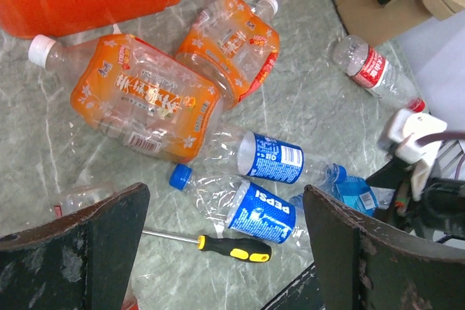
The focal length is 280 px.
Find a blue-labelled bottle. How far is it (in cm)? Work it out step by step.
Position in the image: (234, 201)
Endpoints: (231, 228), (253, 183)
Size in the image = √((253 − 231)² + (228 − 183)²) = 50 px
Physical size ≈ 6.4 cm
Distance from the camera = focal length × physical size ÷ size in the image = 280 × 6.4 ÷ 50 = 35.8 cm
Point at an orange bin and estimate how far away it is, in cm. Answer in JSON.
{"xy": [26, 17], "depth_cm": 27.5}
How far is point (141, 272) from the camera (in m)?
0.32
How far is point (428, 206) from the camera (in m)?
0.28
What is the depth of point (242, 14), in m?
0.39
